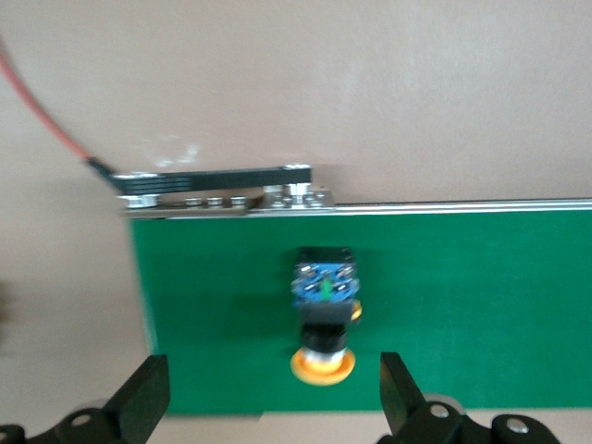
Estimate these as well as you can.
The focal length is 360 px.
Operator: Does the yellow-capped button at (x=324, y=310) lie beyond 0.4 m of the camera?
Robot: no
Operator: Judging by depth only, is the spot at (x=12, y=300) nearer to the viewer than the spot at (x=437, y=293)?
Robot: no
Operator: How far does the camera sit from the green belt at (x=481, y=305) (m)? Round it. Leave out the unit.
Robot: 0.24
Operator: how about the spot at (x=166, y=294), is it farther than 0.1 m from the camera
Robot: yes
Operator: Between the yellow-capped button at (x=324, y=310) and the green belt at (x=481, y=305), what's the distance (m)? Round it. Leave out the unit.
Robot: 0.11
